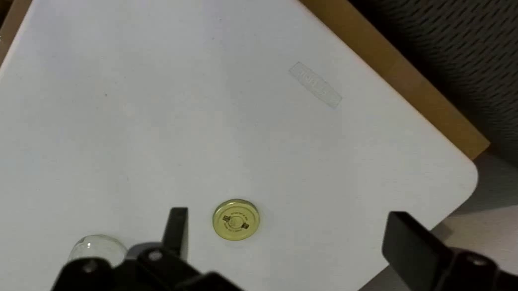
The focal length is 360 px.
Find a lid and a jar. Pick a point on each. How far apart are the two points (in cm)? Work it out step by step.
Lid: at (235, 219), depth ≈ 52.3 cm
Jar: at (99, 246), depth ≈ 51.5 cm
Difference in the image plane ≈ 19.7 cm
Depth difference = 52.3 - 51.5 = 0.8 cm
Distance = sqrt(difference in the image plane^2 + depth difference^2) = sqrt(19.7^2 + 0.8^2) = 19.7 cm
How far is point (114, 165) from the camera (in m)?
0.470
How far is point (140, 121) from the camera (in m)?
0.445
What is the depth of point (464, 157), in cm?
50.5
